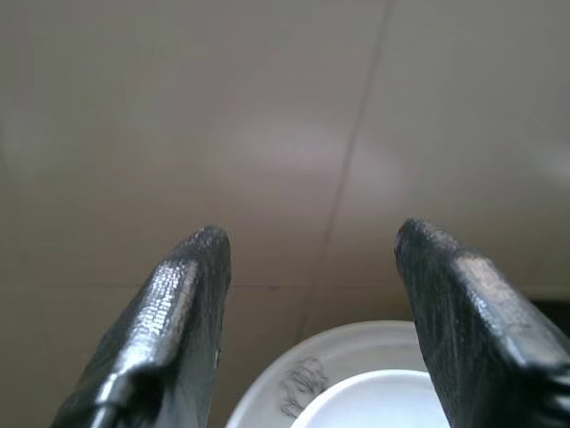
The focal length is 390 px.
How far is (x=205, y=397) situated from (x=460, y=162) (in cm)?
22.5

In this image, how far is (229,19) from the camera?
0.184 meters

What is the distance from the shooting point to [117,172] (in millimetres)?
215

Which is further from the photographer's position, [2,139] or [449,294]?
[2,139]

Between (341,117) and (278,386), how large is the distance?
0.148 metres

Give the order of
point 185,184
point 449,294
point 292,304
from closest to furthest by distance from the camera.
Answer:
point 449,294
point 185,184
point 292,304

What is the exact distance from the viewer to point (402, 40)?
0.660ft

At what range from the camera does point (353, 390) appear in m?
0.200

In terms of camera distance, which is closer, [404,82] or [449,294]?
[449,294]

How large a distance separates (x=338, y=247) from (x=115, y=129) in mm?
159

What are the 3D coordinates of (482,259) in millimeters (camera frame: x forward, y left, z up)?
(75, -38, -9)

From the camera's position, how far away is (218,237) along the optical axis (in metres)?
0.098

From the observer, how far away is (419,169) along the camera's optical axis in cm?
24.6

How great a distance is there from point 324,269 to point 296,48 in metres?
0.151

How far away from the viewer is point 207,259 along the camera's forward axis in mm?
79

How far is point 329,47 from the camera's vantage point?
0.197 metres

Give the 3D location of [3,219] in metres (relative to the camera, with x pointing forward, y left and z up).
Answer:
(0.219, 0.160, -0.003)

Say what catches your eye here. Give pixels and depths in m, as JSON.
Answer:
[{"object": "white bowl", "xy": [381, 413], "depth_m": 0.197}]
